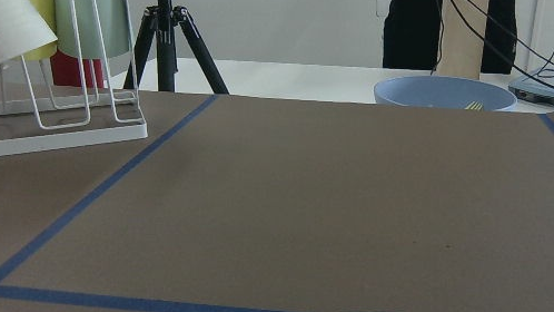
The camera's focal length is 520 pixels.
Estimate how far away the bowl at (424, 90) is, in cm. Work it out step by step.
Physical size ≈ 19.7 cm
Edges: (374, 88), (514, 95)
Size in the image = √((514 - 374)² + (95 - 88)²) = 140 px
Depth = focal length · physical size / size in the image = 520 · 19.7 / 140 = 73.2 cm
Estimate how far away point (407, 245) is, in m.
0.338
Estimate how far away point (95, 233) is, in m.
0.338
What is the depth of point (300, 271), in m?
0.308
